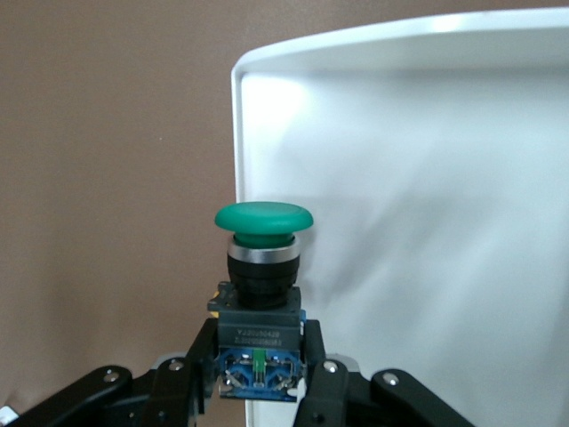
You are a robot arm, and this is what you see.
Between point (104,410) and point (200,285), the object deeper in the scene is point (200,285).
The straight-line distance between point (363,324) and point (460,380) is 0.076 m.
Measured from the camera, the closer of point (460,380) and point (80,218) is point (460,380).
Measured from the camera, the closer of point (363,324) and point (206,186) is point (363,324).
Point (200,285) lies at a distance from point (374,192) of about 0.165 m.
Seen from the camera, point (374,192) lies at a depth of 0.199 m.
